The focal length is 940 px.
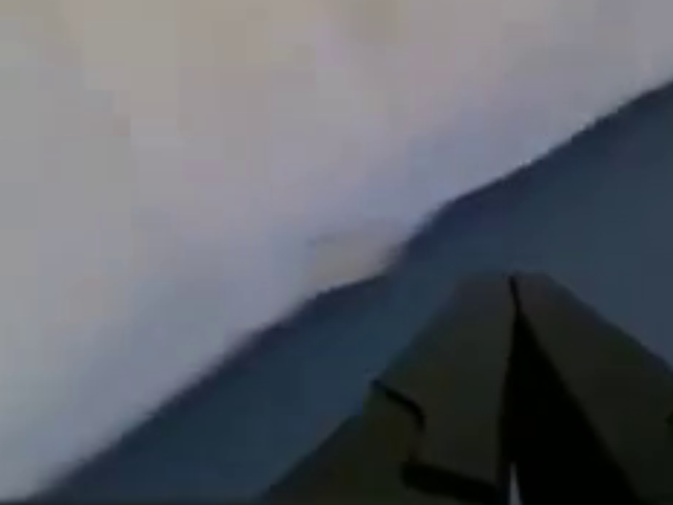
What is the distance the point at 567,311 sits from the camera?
91mm

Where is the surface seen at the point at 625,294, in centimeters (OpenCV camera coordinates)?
(5.1, 0.7, 16.3)

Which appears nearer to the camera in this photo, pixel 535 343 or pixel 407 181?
pixel 535 343

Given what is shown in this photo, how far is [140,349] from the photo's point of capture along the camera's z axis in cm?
17.0

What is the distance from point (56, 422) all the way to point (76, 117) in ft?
0.18

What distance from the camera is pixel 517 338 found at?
0.283 ft

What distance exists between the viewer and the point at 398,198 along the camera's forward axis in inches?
6.61

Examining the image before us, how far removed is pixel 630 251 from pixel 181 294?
0.262 ft

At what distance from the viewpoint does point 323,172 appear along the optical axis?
6.67 inches

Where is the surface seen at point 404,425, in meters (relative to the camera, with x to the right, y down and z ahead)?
(0.005, 0.012, 0.069)

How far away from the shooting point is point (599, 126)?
0.17 meters

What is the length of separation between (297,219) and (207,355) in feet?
0.09

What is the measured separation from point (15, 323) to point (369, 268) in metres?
0.06

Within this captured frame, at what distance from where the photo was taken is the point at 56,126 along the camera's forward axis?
17.5 cm

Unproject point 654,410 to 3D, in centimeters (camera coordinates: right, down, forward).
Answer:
(2.4, 1.2, 7.0)

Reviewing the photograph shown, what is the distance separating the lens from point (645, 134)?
6.53 inches

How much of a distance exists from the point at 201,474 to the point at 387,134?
0.220 ft

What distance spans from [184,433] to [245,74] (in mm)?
65

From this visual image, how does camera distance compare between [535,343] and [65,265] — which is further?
[65,265]

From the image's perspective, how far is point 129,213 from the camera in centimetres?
17.2

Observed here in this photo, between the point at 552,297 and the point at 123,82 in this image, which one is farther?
the point at 123,82
